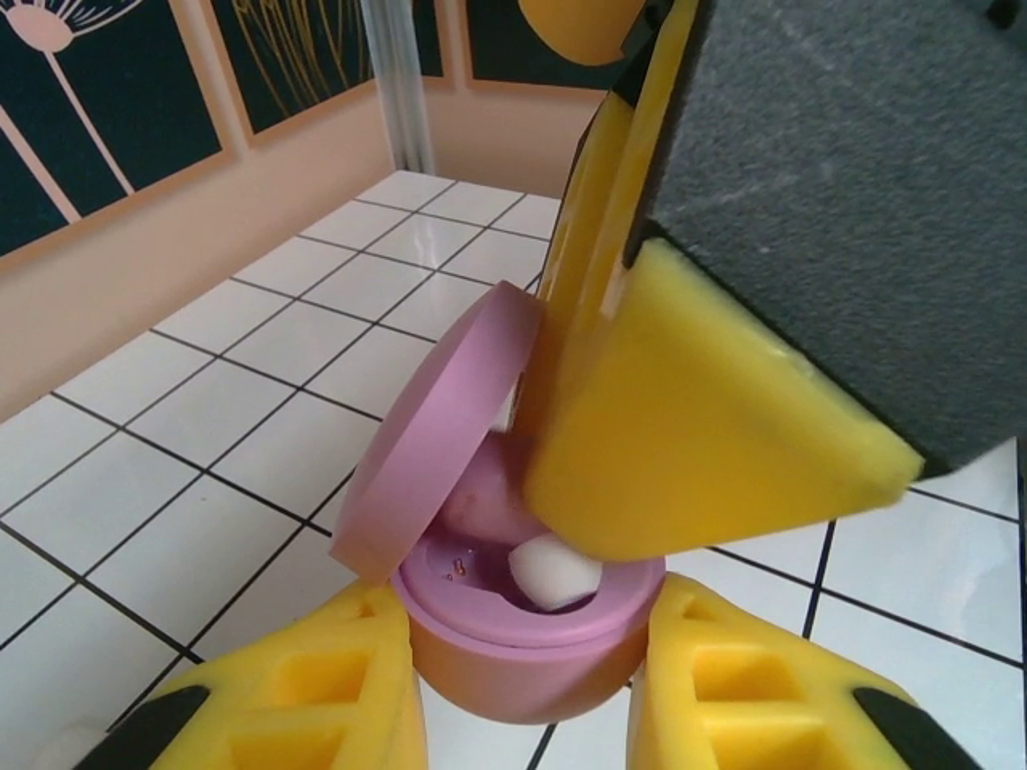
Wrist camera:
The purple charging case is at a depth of 0.070 m.
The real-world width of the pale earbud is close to 0.011 m.
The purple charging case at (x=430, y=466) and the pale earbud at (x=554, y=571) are 0.022 m apart.
